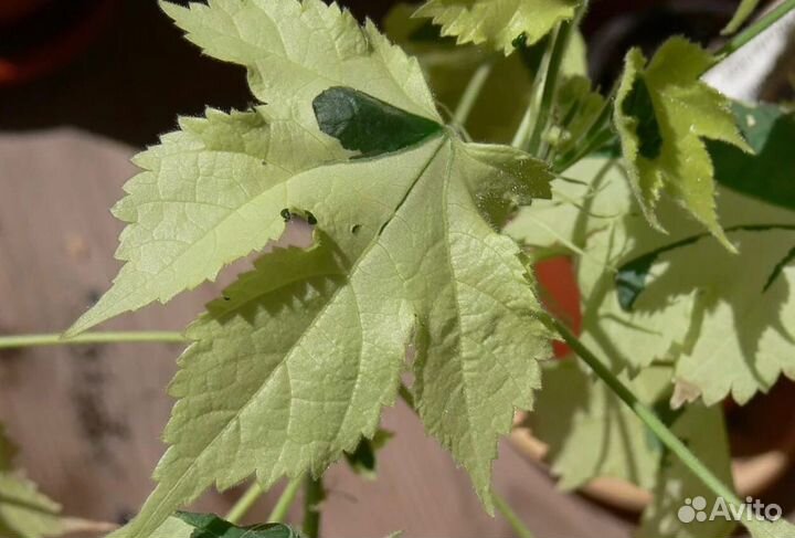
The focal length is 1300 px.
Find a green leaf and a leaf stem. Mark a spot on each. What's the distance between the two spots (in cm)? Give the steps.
Green leaf: pixel (674, 130), depth ≈ 31.8 cm
Leaf stem: pixel (643, 411), depth ≈ 32.4 cm
Difference across the image ≈ 7.0 cm
Depth difference = 32.4 - 31.8 = 0.6 cm
Total distance = √(difference across the image² + depth difference²) = √(7.0² + 0.6²) = 7.0 cm
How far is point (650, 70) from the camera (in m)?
0.317
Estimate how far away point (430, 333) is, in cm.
30.0
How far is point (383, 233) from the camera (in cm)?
30.0
